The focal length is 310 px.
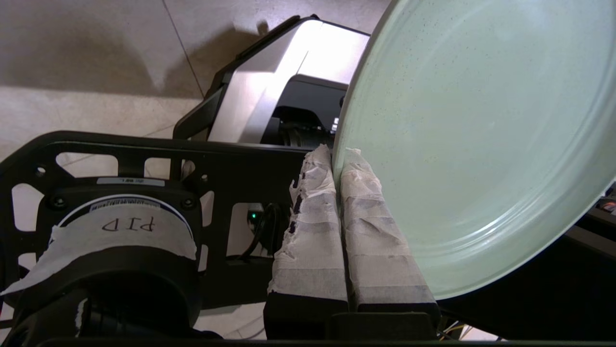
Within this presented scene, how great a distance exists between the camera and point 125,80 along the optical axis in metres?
0.635

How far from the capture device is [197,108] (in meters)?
0.505

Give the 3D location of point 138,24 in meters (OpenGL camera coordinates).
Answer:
(-0.332, 0.299, -0.606)

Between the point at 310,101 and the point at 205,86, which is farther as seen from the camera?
the point at 205,86

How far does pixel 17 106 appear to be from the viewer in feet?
1.914

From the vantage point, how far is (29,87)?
1.900 ft

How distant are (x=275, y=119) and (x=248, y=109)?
0.066m

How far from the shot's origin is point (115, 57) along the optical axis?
0.613m

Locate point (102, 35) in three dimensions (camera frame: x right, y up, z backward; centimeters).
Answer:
(-39.1, 27.1, -59.1)

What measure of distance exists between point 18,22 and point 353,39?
0.579 metres

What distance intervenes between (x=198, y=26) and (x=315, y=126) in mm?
328

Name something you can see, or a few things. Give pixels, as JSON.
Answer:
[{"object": "plate", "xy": [471, 145]}]

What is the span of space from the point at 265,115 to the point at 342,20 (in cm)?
40.4

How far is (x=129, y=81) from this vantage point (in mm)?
638

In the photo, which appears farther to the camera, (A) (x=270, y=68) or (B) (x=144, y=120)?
(B) (x=144, y=120)

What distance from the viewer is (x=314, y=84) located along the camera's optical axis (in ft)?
1.763

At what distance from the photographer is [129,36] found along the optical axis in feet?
1.995
